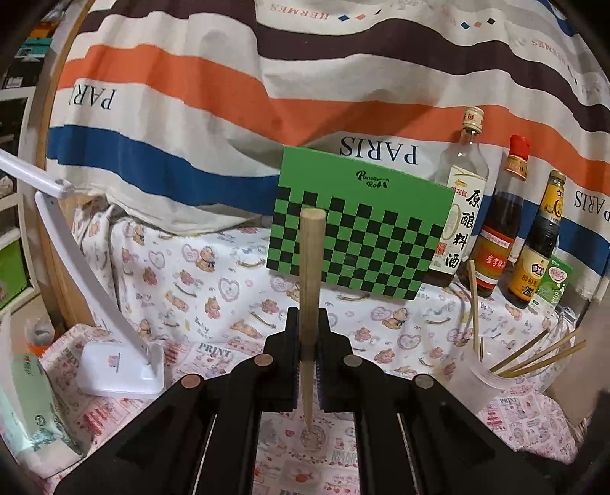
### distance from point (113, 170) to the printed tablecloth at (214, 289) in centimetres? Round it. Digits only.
25

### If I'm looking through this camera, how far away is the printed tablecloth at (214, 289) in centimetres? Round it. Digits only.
31

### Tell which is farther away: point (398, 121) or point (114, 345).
point (398, 121)

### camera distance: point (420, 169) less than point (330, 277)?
no

